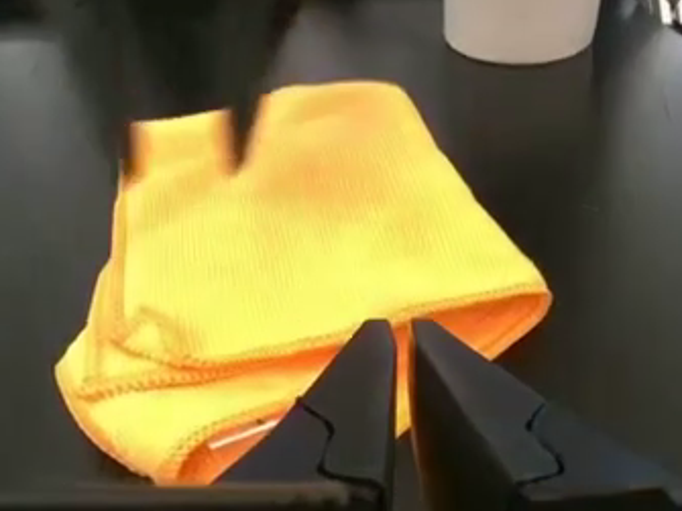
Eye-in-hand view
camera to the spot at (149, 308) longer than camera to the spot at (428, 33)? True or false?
false
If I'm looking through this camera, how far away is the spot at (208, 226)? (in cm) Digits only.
26.3
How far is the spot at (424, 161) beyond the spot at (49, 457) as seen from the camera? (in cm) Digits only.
7.0
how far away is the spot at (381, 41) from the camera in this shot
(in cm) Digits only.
42.9
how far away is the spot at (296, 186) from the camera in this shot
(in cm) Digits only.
28.0
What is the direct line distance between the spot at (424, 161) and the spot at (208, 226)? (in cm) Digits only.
9.5
